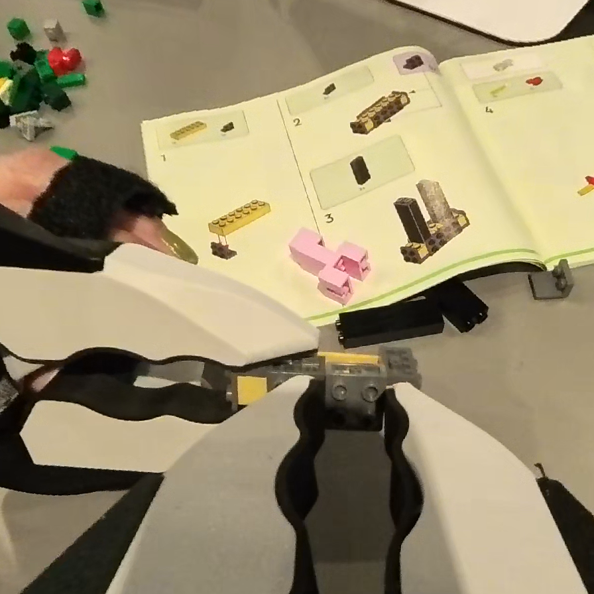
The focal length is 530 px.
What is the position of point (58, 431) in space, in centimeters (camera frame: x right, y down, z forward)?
(-7.1, 4.2, 16.3)

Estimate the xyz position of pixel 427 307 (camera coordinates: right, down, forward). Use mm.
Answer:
(64, 7, 257)

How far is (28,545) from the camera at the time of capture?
0.698 ft

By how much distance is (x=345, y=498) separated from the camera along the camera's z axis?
20.9cm

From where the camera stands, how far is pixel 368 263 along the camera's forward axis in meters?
0.272

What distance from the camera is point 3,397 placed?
6.68 inches

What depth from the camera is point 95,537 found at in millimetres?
79

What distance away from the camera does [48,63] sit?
1.339 feet

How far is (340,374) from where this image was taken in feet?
0.459

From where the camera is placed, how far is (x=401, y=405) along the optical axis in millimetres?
110

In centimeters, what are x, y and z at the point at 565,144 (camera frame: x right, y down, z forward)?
(15.7, -8.3, 32.4)

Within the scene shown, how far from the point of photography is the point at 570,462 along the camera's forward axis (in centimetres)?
20.7
